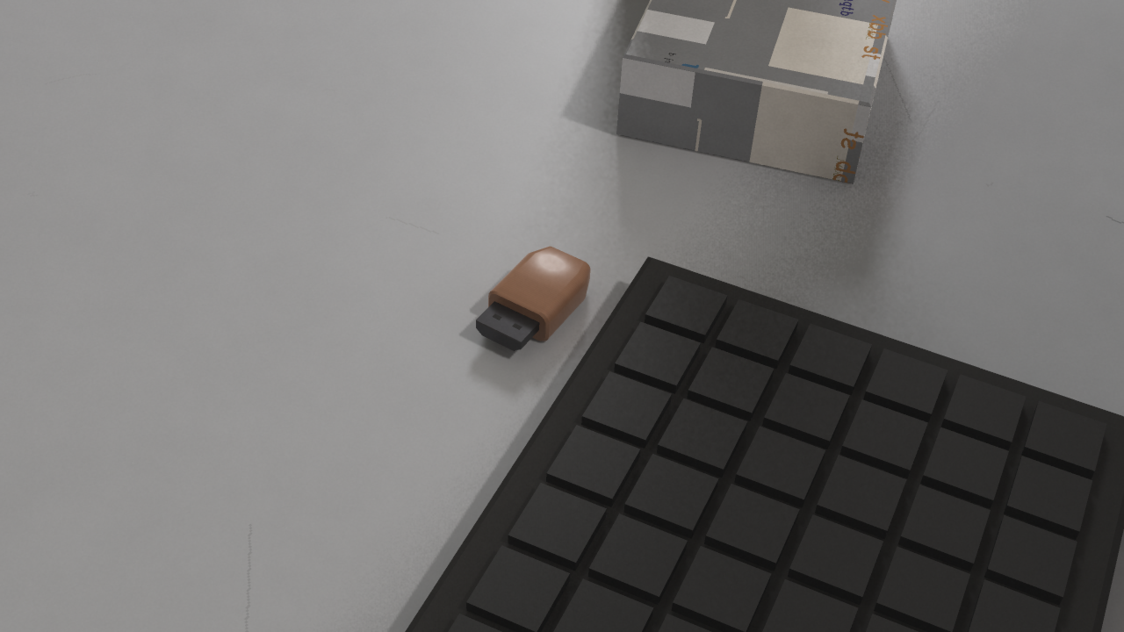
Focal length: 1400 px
- How far is the plug seen at column 535, row 298 beyond pixel column 620, row 521 as seen from the camera? Answer in mm. Roughly is fine. Don't use digits.
- Fifty-nine millimetres.
- Which is closer to the camera if you compare pixel column 771, row 23 and pixel column 824, row 452?
- Pixel column 824, row 452.
- Say the depth of pixel column 912, row 487. Answer in mm. Roughly is fine. Don't use digits.
- Three hundred sixteen millimetres.
